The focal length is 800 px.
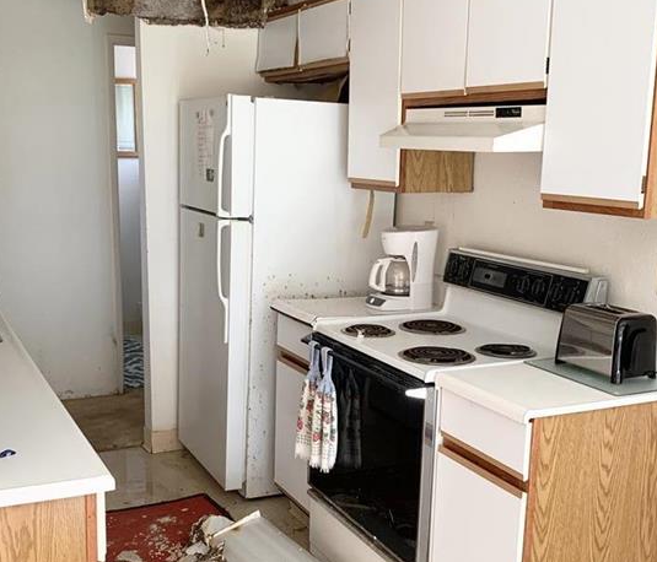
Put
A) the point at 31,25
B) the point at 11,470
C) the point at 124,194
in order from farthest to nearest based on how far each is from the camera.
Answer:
1. the point at 124,194
2. the point at 31,25
3. the point at 11,470

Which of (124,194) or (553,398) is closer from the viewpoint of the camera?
(553,398)

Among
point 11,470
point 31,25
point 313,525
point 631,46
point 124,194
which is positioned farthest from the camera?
point 124,194

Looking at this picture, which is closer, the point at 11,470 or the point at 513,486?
the point at 11,470

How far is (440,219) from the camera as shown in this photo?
3266mm

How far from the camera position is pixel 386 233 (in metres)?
3.11

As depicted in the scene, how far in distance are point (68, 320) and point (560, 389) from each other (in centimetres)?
335

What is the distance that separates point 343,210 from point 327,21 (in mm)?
797

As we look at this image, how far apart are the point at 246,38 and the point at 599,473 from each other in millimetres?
2679

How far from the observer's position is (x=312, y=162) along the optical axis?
11.1ft

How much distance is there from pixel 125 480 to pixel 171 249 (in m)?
1.11

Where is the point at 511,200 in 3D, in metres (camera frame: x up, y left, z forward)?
(0.29, -0.65, 2.87)

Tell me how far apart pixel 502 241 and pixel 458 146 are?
1.96 ft

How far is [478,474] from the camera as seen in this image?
2163 mm

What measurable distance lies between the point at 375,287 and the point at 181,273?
3.82ft

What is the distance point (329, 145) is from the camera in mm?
3395

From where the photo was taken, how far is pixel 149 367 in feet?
12.9

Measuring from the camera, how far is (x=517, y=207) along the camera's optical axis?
9.33 ft

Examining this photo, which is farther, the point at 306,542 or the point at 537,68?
the point at 306,542

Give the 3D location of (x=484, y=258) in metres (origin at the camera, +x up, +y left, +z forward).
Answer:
(0.08, -0.57, 2.93)

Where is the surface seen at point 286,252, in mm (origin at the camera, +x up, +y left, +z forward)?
(124, 179, 3404)

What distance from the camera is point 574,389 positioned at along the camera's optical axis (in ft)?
7.11

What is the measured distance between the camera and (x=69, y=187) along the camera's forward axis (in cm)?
458
